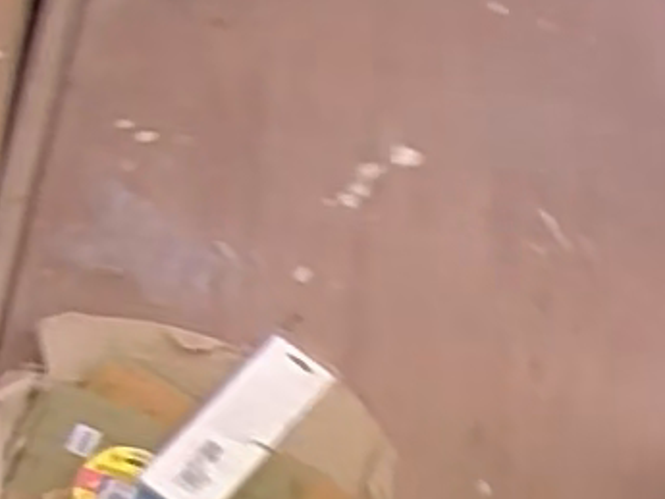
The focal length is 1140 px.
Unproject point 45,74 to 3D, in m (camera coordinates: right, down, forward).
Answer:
(-0.315, -0.191, 1.292)

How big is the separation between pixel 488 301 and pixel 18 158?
527mm

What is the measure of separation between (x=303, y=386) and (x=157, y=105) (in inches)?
15.03

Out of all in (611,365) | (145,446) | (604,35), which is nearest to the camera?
(145,446)

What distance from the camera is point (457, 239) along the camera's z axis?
50.93 inches

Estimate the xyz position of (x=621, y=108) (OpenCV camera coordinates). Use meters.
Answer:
(0.350, -0.170, 1.389)

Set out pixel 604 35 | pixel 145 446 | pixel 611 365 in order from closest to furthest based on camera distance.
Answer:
pixel 145 446
pixel 611 365
pixel 604 35

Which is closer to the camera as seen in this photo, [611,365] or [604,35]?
[611,365]

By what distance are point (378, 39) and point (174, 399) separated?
1.684 ft

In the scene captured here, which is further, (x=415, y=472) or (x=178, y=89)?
(x=178, y=89)

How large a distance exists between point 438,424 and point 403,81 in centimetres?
41.6

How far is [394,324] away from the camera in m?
1.25

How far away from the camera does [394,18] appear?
1.40m

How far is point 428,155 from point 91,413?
484 millimetres

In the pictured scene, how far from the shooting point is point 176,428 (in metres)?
1.12

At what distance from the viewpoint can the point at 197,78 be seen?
4.443 ft

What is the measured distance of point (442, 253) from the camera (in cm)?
128.4

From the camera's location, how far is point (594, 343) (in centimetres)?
123.7

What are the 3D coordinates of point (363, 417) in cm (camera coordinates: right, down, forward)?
(3.2, 17.2, 116.4)

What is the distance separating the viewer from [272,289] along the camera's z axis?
1.23 meters

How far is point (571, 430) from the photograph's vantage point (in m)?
1.20

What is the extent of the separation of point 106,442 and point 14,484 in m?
0.09
